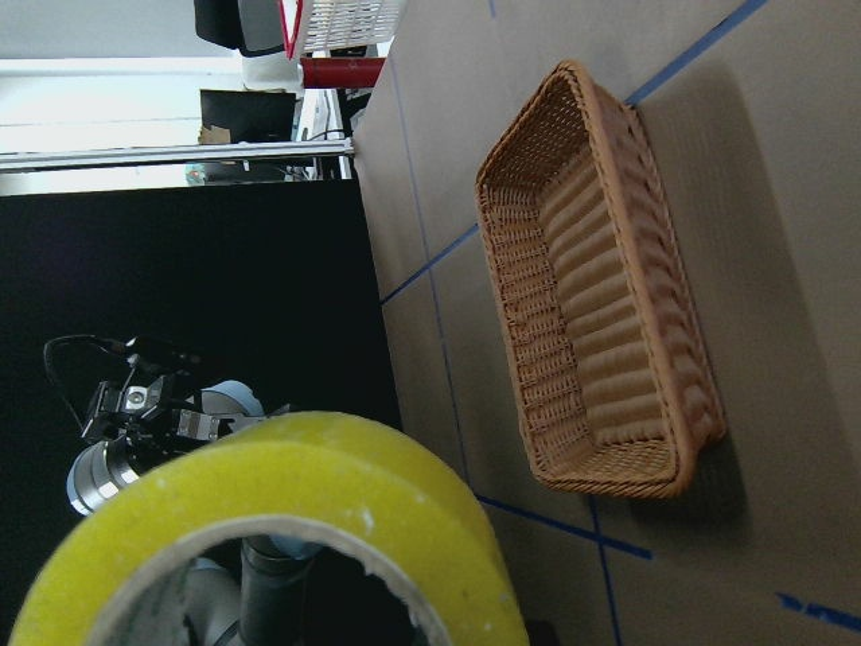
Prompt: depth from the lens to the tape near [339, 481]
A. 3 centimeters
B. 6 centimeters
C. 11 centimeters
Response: C

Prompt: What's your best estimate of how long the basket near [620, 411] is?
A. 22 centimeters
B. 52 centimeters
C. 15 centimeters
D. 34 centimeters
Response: D

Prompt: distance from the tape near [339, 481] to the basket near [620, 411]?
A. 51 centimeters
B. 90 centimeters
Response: A

